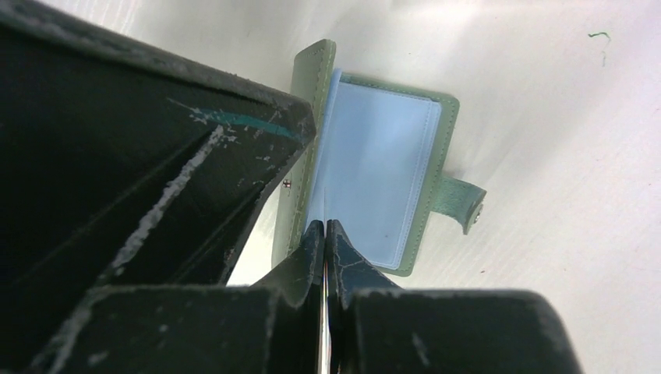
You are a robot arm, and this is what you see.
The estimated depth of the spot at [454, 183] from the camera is 18.4 centimetres.
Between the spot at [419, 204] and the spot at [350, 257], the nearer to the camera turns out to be the spot at [350, 257].
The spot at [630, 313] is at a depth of 20.1 centimetres.
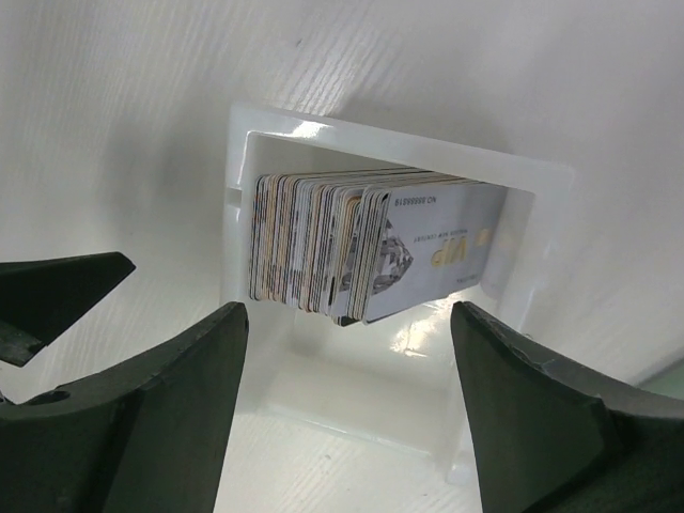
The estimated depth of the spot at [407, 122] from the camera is 22.7 centimetres.
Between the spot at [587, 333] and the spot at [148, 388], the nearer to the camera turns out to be the spot at [148, 388].
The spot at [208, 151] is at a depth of 26.0 centimetres.
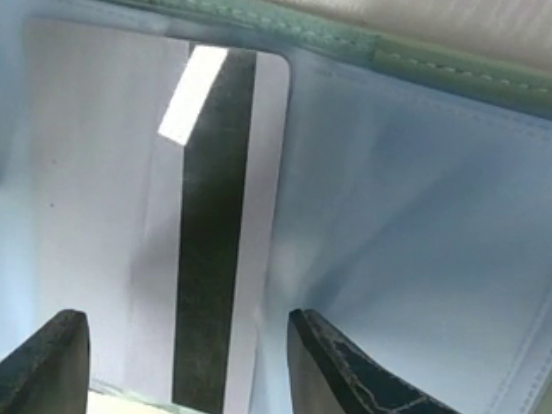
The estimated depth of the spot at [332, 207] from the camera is 14.8 centimetres.
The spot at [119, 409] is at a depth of 19.3 centimetres.
